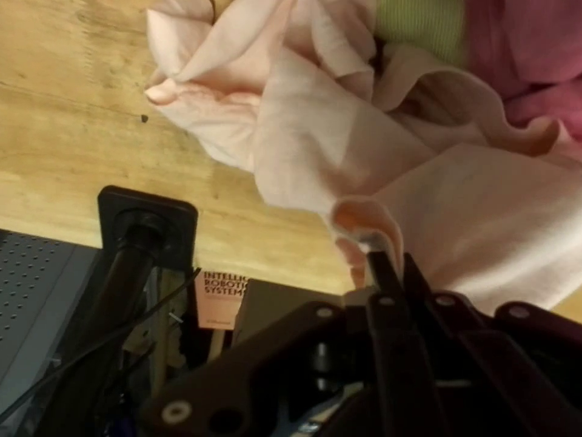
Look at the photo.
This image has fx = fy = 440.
Input: From this vantage point, how far off is the point at [535, 408]?
Output: Looks like 76mm.
Input: How far would I have to move to get from the point at [393, 277] to the point at [68, 250] in a straight line?
Output: 1097mm
Input: Ranking the point at [93, 69] and the point at [68, 250] by distance from the camera, which comes out farther?
Output: That would be the point at [68, 250].
Input: Could you tell me how far apart the point at [396, 34] and the point at [70, 91] really are?
Output: 213mm or so.
Input: Find the distance between the point at [393, 277] and the camera.
Output: Its depth is about 143mm.
Input: How far away from the viewer does the point at [70, 91] sit?
Output: About 300mm.
Input: Estimate the distance between the camera and the point at [396, 34].
Output: I'd say 225mm.
